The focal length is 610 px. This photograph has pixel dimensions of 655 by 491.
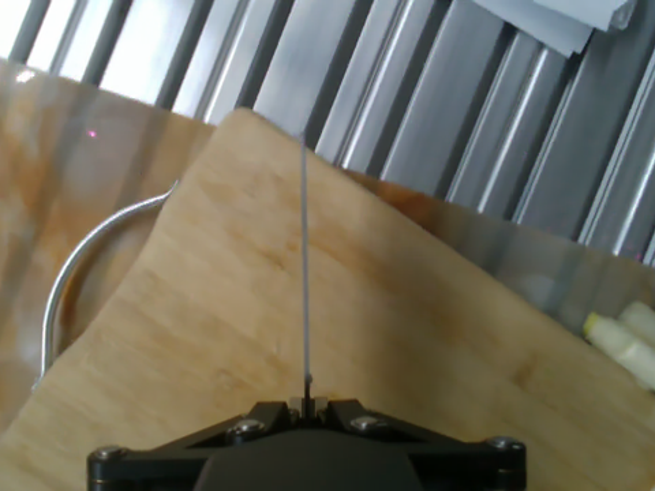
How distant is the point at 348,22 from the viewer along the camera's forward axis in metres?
0.335

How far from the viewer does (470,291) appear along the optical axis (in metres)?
0.326

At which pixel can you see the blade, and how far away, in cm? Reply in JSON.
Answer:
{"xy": [304, 246], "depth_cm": 32.0}

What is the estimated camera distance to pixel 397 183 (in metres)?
0.341

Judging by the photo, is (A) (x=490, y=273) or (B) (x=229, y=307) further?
(A) (x=490, y=273)

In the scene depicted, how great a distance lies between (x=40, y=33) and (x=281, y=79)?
0.130 meters

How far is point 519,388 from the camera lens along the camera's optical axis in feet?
1.081

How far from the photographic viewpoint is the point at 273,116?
1.099 feet

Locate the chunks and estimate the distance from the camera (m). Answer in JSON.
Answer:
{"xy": [633, 343], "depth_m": 0.332}

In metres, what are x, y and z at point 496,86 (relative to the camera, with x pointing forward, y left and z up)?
(0.342, -0.093, 0.088)

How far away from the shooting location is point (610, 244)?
34.9 centimetres

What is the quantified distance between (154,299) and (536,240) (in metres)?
0.209

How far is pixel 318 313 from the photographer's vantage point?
322 mm

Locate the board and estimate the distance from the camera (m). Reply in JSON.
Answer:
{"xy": [289, 328], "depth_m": 0.321}

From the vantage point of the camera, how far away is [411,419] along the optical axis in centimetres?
32.7

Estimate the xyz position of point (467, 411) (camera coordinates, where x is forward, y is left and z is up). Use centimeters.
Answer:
(32.8, -7.4, -8.8)

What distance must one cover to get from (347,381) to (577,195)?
0.540 ft

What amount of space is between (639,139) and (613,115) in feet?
0.066

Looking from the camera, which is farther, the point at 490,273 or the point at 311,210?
the point at 490,273
